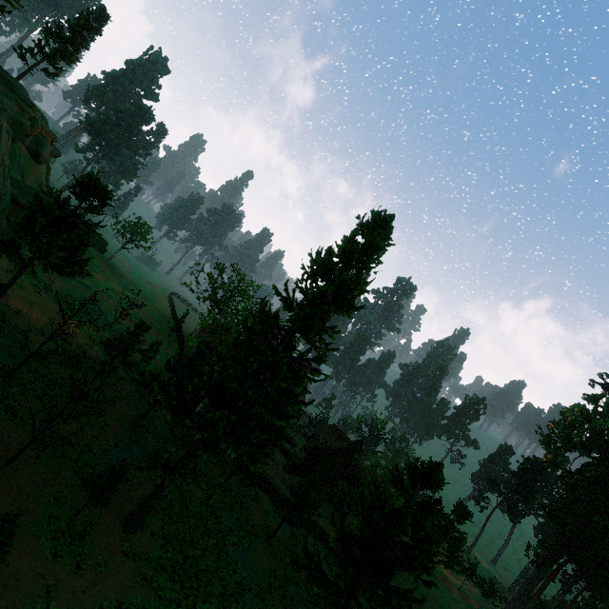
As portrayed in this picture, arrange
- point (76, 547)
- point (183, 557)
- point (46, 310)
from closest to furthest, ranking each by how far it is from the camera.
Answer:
point (76, 547)
point (183, 557)
point (46, 310)

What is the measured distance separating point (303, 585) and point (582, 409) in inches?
2202

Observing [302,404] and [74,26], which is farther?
[74,26]

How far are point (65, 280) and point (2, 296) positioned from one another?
16.2 m

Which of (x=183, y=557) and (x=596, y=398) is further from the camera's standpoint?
(x=596, y=398)

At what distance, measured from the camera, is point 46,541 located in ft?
47.2

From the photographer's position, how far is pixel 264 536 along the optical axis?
82.2 feet

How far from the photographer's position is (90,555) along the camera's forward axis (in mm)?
15438

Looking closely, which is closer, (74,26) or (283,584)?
(283,584)

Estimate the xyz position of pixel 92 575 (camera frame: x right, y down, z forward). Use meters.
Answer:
(-10.31, 13.18, 14.83)

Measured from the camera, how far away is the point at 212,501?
23406 mm

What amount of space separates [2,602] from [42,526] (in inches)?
133

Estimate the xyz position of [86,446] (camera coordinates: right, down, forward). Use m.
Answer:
(-14.30, 9.31, 19.94)

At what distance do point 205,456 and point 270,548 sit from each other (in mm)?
11754

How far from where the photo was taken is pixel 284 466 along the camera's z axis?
130 feet

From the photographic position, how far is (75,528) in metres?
15.9

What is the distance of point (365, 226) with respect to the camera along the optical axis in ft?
64.3

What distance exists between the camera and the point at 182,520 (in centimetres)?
2092

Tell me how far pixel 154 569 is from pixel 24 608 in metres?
6.53

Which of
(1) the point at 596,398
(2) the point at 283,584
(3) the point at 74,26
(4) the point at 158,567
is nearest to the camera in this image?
(4) the point at 158,567

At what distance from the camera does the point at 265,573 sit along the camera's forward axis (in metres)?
21.8

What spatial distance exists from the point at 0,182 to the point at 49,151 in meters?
19.1

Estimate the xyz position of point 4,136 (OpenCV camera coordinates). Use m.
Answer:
(-27.58, -15.43, 27.97)
